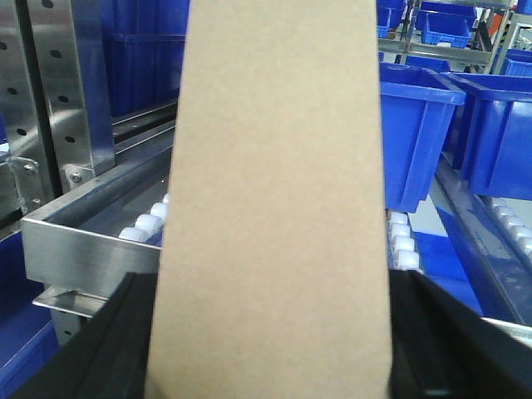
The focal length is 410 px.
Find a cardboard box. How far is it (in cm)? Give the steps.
Pixel: (274, 209)
Opposite edges: (170, 199), (383, 199)
Size in the image = 383 - 170 = 213 px
Real size: about 4.6 cm
Distance from the camera = focal length * real size / size in the image = 410 * 4.6 / 213 = 8.9 cm
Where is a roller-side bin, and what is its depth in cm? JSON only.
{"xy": [420, 134], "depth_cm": 54.5}
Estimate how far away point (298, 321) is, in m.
0.085
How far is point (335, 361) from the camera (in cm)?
8.4
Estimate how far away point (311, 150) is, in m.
0.089
